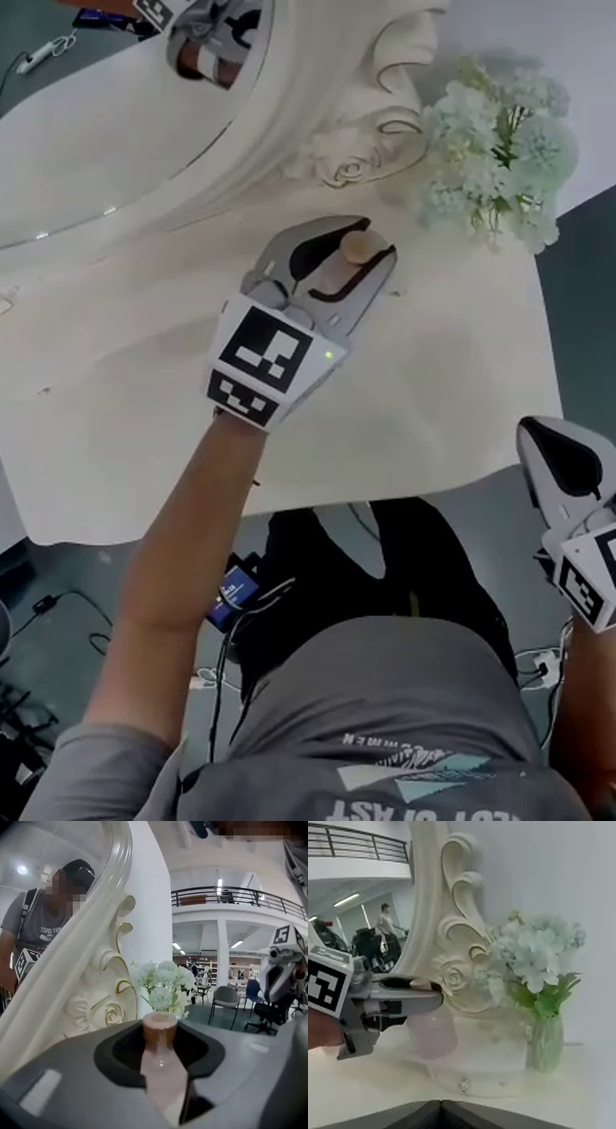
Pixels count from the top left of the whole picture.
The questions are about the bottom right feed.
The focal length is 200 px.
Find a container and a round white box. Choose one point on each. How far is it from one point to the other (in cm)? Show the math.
Container: pixel (433, 1033), depth: about 29.4 cm
Round white box: pixel (485, 1060), depth: about 32.5 cm
Gap across the image: about 10.0 cm
Depth gap = 32.5 - 29.4 = 3.1 cm
Distance = sqrt(gap across the image^2 + depth gap^2) = sqrt(10.0^2 + 3.1^2) = 10.5 cm
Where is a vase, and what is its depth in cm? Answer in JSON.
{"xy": [546, 1041], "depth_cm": 30.9}
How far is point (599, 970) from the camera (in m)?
0.30
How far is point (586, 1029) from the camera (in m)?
0.36
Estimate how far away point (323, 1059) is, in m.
0.58
